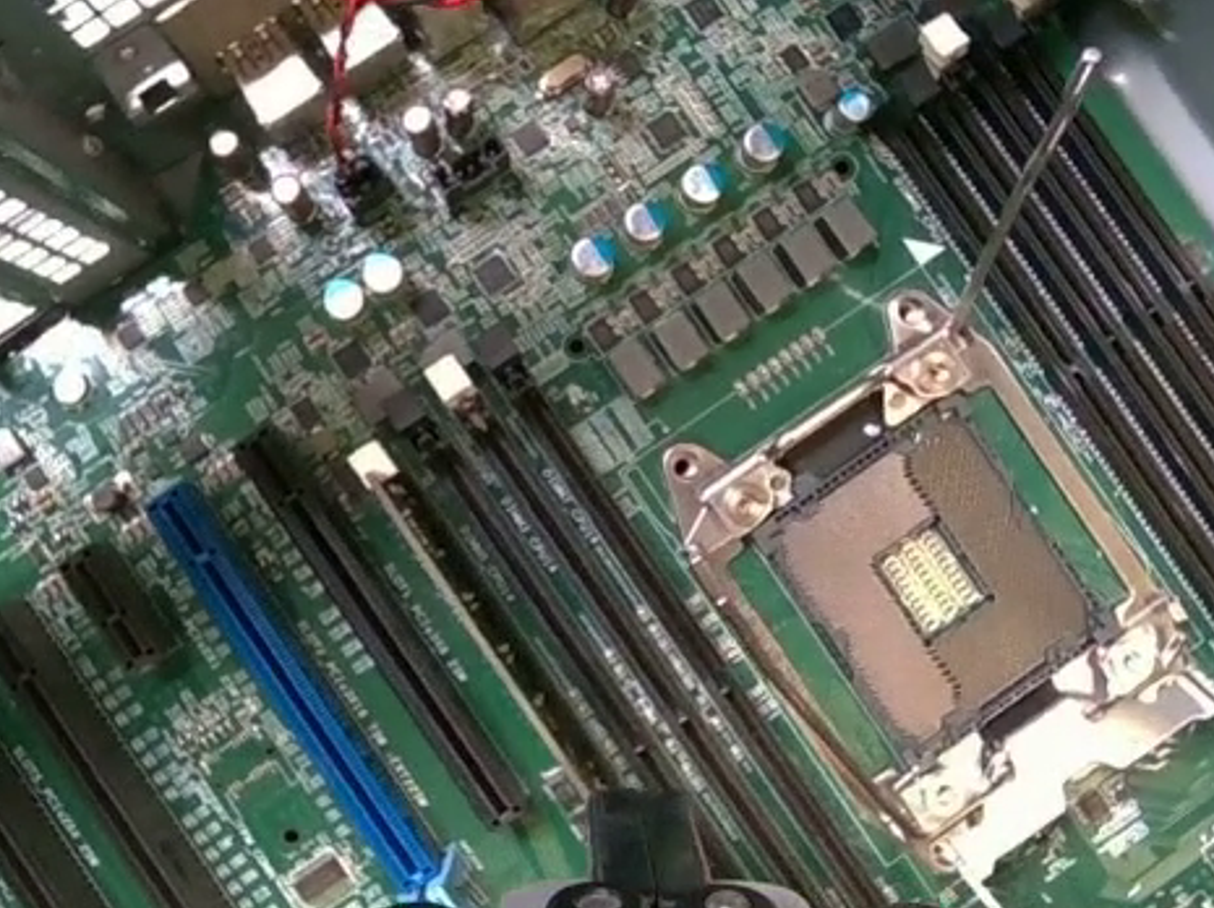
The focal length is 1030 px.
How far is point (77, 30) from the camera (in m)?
0.17
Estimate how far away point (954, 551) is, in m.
0.21
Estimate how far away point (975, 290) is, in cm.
19.1
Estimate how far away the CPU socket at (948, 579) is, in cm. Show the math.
Actual size: about 7.8 cm
Edges: (776, 695), (1091, 485)
Size in pixels = sqrt((1091 - 776)^2 + (695 - 485)^2) = 379 px
Distance = focal length * actual size / size in pixels = 1030 * 7.8 / 379 = 21.2 cm
